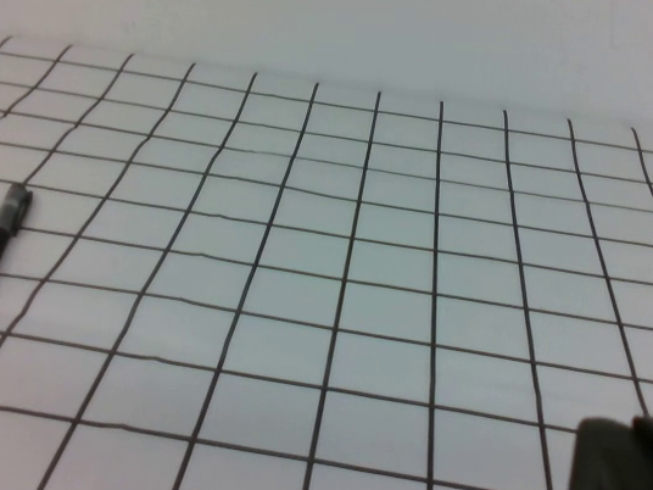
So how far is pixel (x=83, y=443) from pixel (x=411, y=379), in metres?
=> I'd say 0.165 metres.
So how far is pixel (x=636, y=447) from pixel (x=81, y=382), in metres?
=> I'd say 0.310 metres.
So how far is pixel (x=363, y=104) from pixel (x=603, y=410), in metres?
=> I'd say 0.342 metres.
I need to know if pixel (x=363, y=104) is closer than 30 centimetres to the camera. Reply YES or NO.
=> NO
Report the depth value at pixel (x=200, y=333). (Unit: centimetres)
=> It's about 39.8 centimetres away.
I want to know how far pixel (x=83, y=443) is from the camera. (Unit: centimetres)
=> Looks like 33.5 centimetres.
